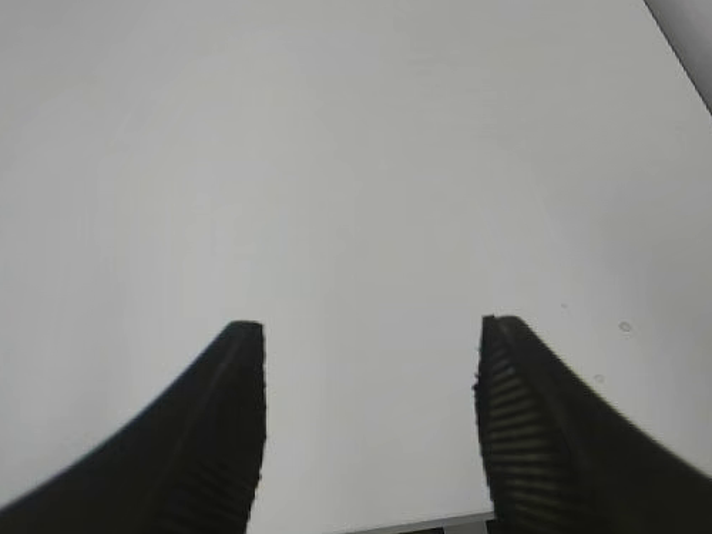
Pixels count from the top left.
* **the spot at pixel x=574, y=42 range from camera:** 20 inches
* **viewer distance to the spot at pixel x=178, y=369:** 15 inches
* **the spot at pixel x=605, y=278 observed depth:** 16 inches
* **the spot at pixel x=541, y=174 camera range:** 17 inches
